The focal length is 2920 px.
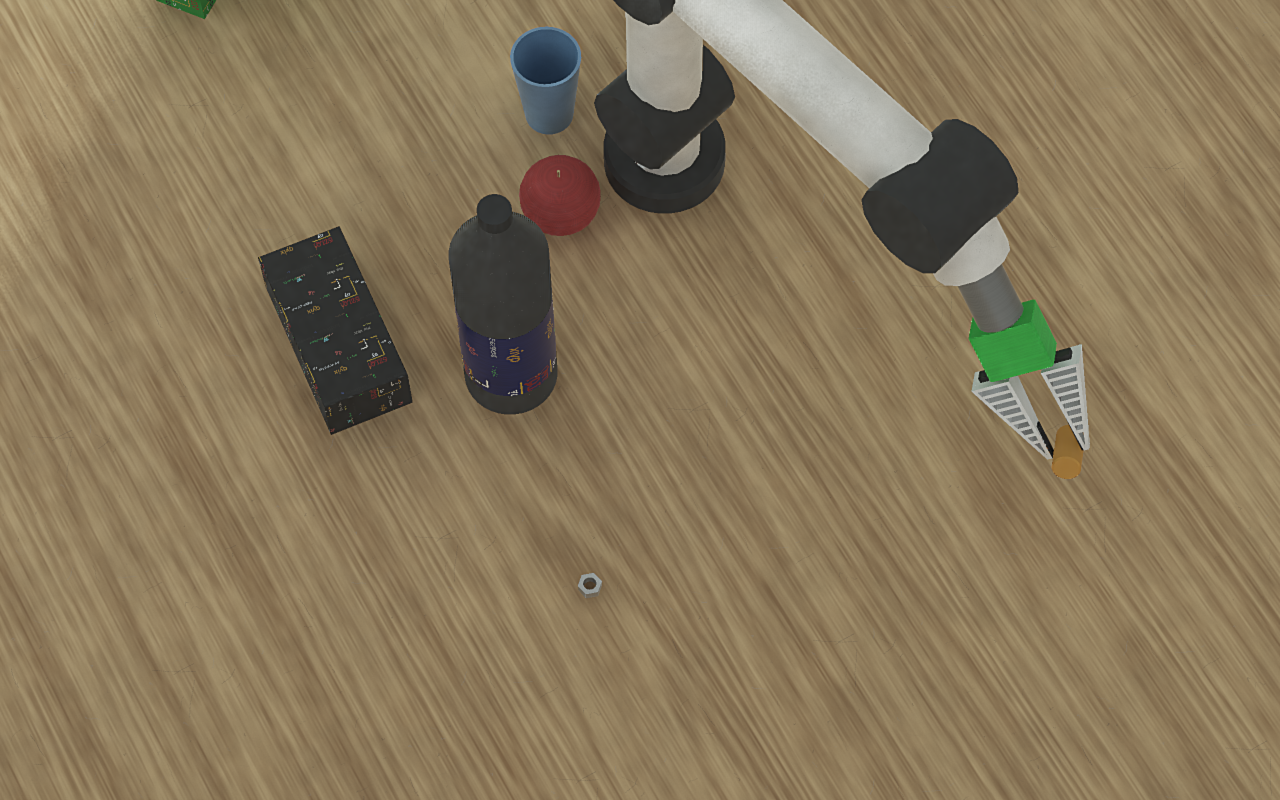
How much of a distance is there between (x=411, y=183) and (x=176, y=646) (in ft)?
1.706

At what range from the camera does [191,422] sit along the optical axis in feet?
8.969

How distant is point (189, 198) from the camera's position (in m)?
2.839

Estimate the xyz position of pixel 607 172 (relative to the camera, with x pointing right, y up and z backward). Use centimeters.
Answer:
(-3.2, 22.1, -282.9)

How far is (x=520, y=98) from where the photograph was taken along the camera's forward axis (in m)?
2.836

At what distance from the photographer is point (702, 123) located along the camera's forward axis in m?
2.734

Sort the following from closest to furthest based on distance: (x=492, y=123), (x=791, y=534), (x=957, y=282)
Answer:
(x=957, y=282)
(x=791, y=534)
(x=492, y=123)

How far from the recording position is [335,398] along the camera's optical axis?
267.7 centimetres

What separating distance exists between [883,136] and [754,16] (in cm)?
15.2

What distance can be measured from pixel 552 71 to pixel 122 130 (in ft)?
1.405

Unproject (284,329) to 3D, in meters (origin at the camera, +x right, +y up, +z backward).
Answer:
(-0.338, 0.067, -2.773)

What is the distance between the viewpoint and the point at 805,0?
9.630 feet

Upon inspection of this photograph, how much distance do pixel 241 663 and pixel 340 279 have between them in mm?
373

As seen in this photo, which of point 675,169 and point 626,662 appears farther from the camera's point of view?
point 675,169

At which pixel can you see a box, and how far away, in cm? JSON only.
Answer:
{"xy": [335, 330], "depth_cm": 270.7}

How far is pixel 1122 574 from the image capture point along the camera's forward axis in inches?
104.76

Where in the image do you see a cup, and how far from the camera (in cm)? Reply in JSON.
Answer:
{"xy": [547, 77], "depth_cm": 286.2}

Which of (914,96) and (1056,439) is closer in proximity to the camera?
(1056,439)

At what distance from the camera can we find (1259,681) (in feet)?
8.579
